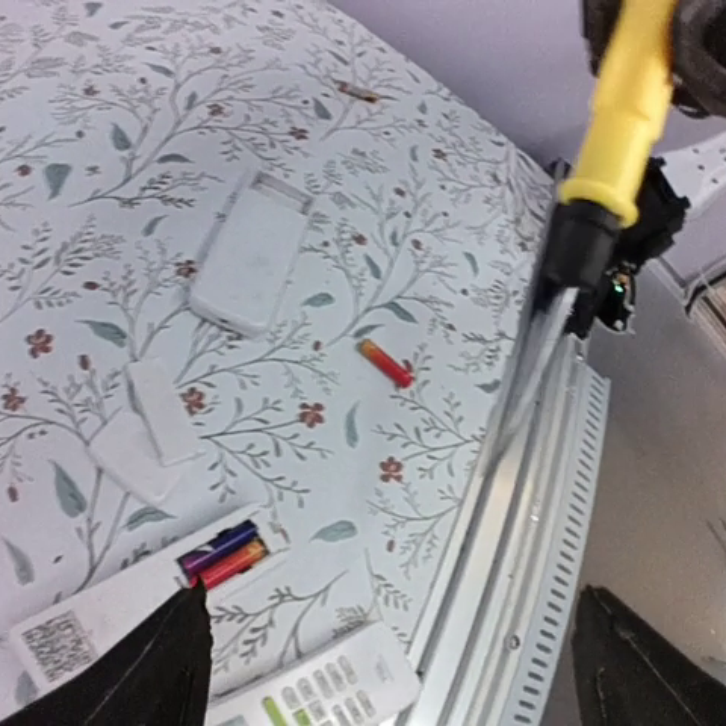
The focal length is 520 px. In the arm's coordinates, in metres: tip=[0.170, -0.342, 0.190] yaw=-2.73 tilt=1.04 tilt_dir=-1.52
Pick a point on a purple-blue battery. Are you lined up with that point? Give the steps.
Purple-blue battery: at (201, 558)
Spot straight below the gripper: (205, 604)
Gap right in the picture ≈ -0.007 m
Gap up in the picture ≈ 0.023 m
Picture right, in the arm's axes = (cos(yaw), sin(yaw)) = (cos(-2.73), sin(-2.73)) = (-0.916, -0.400)
Picture up, in the arm's axes = (-sin(yaw), cos(yaw)) = (0.400, -0.916)
Move = gap right * picture right + gap up * picture up = -0.007 * (-0.916, -0.400) + 0.023 * (0.400, -0.916) = (0.016, -0.018) m
Goal = tip + move = (0.170, -0.342) + (0.016, -0.018) = (0.186, -0.360) m
Length of the move = sqrt(0.016^2 + (-0.018)^2) = 0.024 m
Lined up (within 0.02 m)? 0.024 >= 0.02, so no
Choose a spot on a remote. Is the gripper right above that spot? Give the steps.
Remote: at (359, 679)
Spot straight below the gripper: (205, 604)
Gap right in the picture ≈ 0.082 m
Gap up in the picture ≈ -0.037 m
Picture right, in the arm's axes = (cos(yaw), sin(yaw)) = (cos(-2.73), sin(-2.73)) = (-0.916, -0.400)
Picture up, in the arm's axes = (-sin(yaw), cos(yaw)) = (0.400, -0.916)
Move = gap right * picture right + gap up * picture up = 0.082 * (-0.916, -0.400) + (-0.037) * (0.400, -0.916) = (-0.090, 0.001) m
Goal = tip + move = (0.170, -0.342) + (-0.090, 0.001) = (0.080, -0.341) m
Length of the move = sqrt((-0.090)^2 + 0.001^2) = 0.090 m
Lined up (within 0.02 m)? 0.090 >= 0.02, so no
